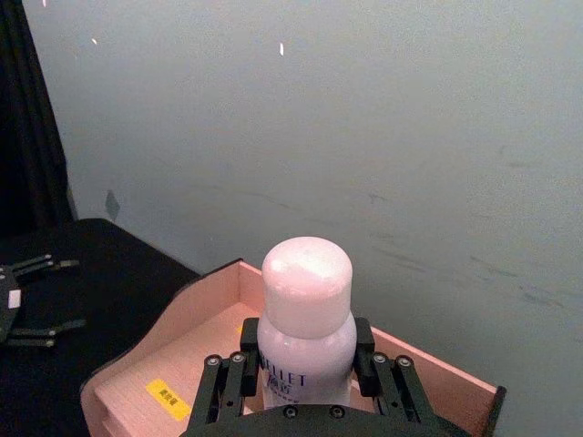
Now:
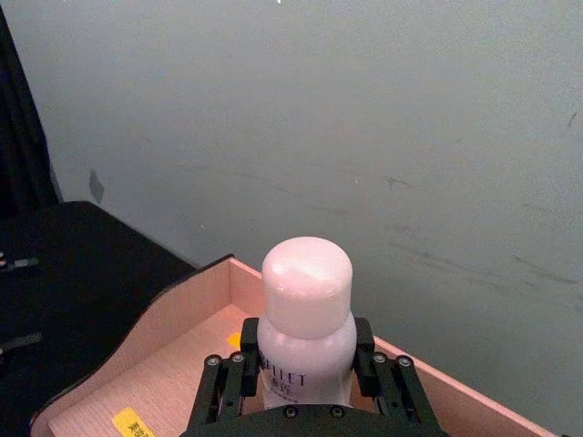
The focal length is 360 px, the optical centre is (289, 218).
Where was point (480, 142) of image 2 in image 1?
[437, 166]
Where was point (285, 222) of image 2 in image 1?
[285, 233]
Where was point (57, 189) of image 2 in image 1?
[73, 208]
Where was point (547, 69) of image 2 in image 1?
[481, 112]
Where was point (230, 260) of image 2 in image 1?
[240, 263]
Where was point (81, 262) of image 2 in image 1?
[100, 272]
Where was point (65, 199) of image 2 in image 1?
[80, 217]
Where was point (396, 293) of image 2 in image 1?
[379, 292]
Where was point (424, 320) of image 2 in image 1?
[402, 314]
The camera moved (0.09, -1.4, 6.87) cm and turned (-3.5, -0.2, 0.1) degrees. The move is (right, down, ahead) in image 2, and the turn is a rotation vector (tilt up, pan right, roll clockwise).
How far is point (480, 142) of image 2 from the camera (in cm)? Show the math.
In image 1: (437, 166)
Lens distortion: small
Corrected for the turn = (437, 166) rotated by (3.5, 0.2, -0.1) degrees = (440, 143)
Shift in x = 440 - 480 = -40 px
Pixels from centre = 440 - 289 = 151 px
Depth = (focal length * move right - pixels from centre * move ahead) / shift = (360 * 0.09 - 151 * 6.87) / (-40) = (32.4 - 1037.37) / (-40) = -1004.97 / (-40) = 25.1 cm
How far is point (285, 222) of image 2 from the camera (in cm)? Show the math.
In image 1: (285, 233)
Lens distortion: small
Corrected for the turn = (285, 233) rotated by (3.5, 0.2, -0.1) degrees = (286, 211)
Shift in y = 211 - 222 = -11 px
Pixels from centre = 211 - 218 = -7 px
Depth = (focal length * move down - pixels from centre * move ahead) / shift = (360 * (-1.4) - (-7) * 6.87) / (-11) = (-504 - (-48.09)) / (-11) = -455.91 / (-11) = 41.4 cm
